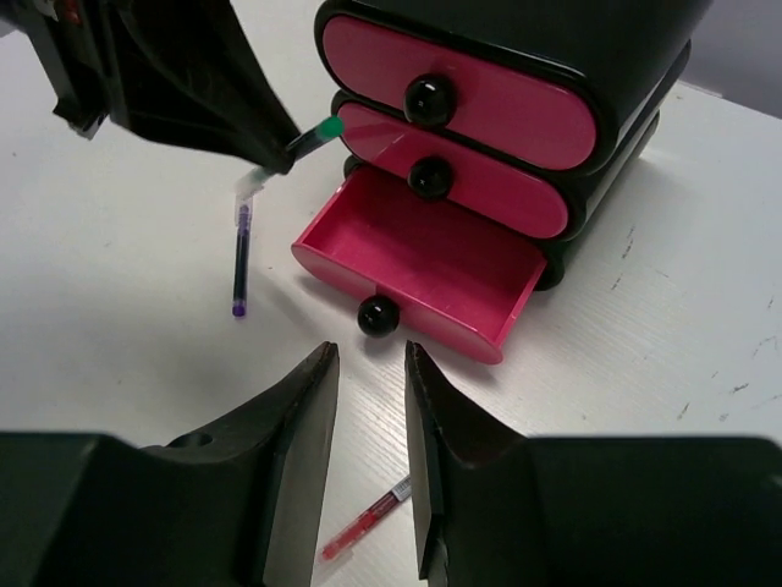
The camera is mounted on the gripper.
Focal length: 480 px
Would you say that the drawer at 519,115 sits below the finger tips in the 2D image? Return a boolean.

False.

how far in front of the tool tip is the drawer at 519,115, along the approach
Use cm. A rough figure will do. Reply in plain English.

About 15 centimeters.

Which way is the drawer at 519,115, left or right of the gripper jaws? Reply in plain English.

Pretty sure it's right.

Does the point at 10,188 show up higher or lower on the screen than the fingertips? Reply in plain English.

In the 2D image, the point at 10,188 appears higher than the fingertips.

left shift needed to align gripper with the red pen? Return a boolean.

False

